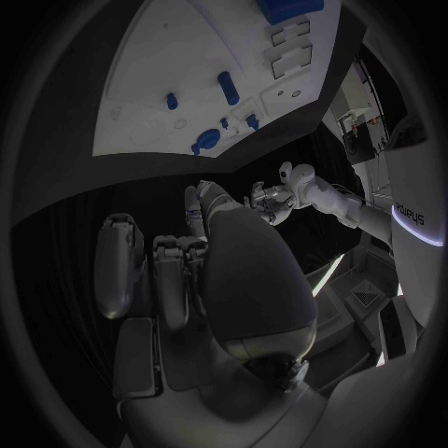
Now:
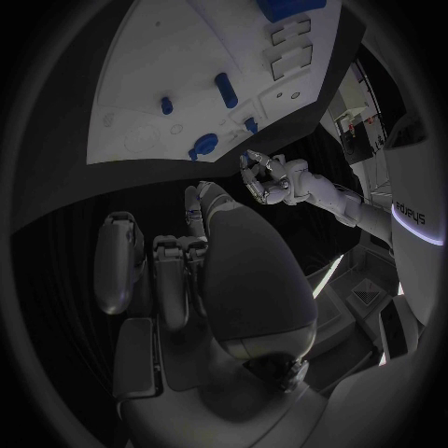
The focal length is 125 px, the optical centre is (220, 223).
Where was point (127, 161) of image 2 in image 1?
[132, 154]
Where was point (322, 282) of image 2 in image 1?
[322, 281]
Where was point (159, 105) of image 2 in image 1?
[164, 101]
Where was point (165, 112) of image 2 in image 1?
[170, 107]
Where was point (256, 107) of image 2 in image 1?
[257, 105]
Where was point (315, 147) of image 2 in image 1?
[317, 146]
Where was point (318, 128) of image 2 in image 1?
[320, 127]
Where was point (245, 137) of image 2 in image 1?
[246, 134]
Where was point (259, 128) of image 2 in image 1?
[261, 125]
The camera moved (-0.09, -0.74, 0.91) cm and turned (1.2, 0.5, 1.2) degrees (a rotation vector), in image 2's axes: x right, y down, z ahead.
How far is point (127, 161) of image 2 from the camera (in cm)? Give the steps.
Same point in image 1: (132, 154)
Lens distortion: too large to triangulate
Depth ≈ 19.6 cm
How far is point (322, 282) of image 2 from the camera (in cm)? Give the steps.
Same point in image 1: (322, 281)
Lens distortion: too large to triangulate
Depth ≈ 119.7 cm
